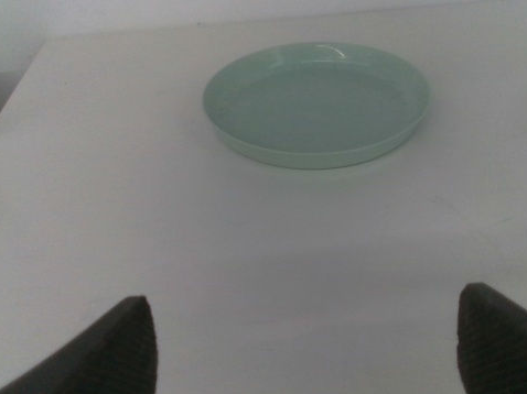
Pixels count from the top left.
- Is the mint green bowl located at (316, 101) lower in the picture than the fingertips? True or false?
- False
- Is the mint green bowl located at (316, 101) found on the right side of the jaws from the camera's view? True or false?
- True
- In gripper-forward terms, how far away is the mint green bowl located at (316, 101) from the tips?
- 13.2 inches
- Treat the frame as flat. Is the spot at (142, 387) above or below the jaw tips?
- Below
